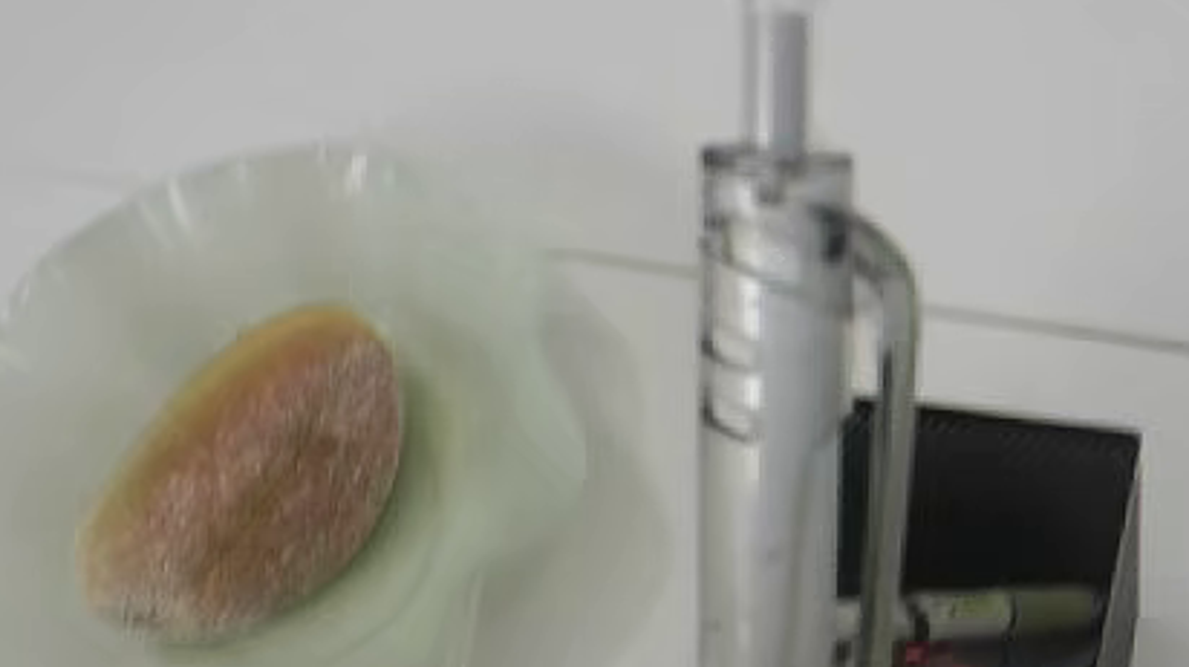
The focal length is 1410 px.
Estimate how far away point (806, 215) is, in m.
0.092
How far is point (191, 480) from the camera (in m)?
0.404
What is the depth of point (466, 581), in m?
0.437
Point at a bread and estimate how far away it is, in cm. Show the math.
Location: (252, 492)
Opposite edges: (138, 627), (378, 338)
Size in pixels = √((378 − 138)² + (627 − 338)²) = 376 px
Physical size ≈ 11.1 cm
Depth = focal length × physical size / size in pixels = 1410 × 11.1 / 376 = 41.6 cm
